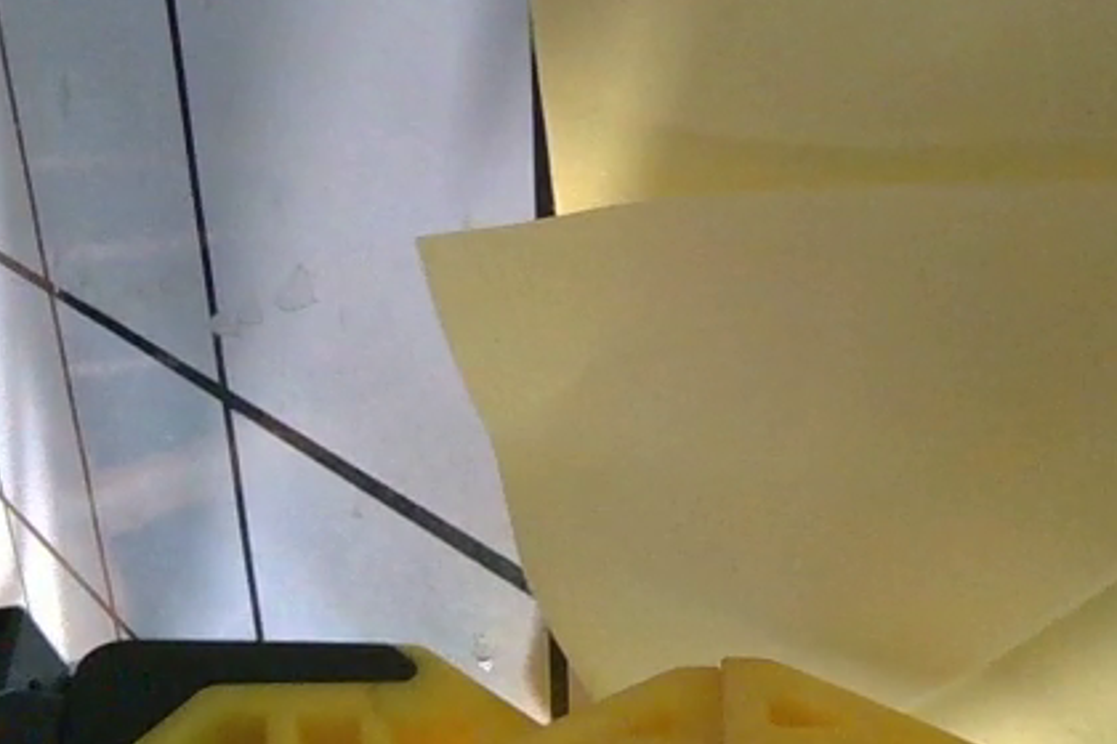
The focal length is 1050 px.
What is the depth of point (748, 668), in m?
0.087
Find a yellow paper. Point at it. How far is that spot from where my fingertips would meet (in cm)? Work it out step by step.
Where the fingertips would meet: pixel (719, 722), depth ≈ 9.3 cm
Yellow paper: pixel (847, 437), depth ≈ 10.1 cm
Forward = object depth - fingertip depth = 10.1 - 9.3 = 0.8 cm
Right of the fingertips ≈ 1.2 cm
Down from the fingertips ≈ -2.5 cm
Straight-line distance = √(forward² + right² + down²) = √(0.8² + 1.2² + (-2.5)²) = 2.9 cm
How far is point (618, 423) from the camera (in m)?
0.122
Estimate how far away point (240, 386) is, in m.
0.200
